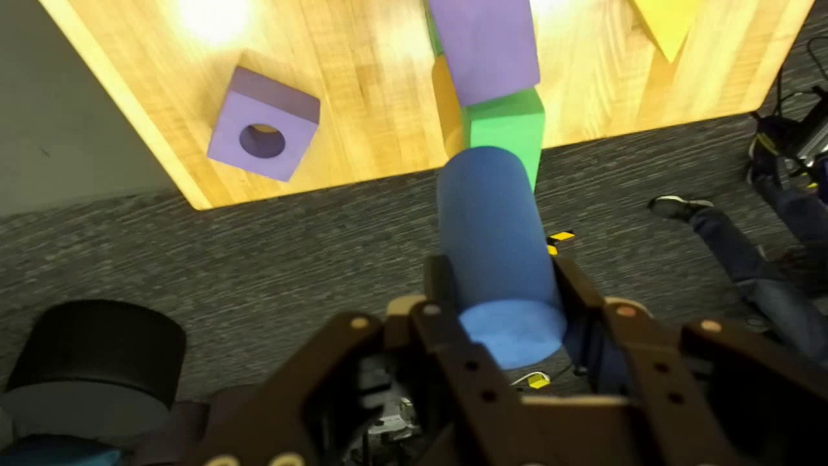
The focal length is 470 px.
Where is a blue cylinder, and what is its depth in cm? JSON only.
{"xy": [495, 226], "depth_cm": 16.0}
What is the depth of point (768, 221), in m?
2.511
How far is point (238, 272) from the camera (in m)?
2.502
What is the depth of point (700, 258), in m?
2.732
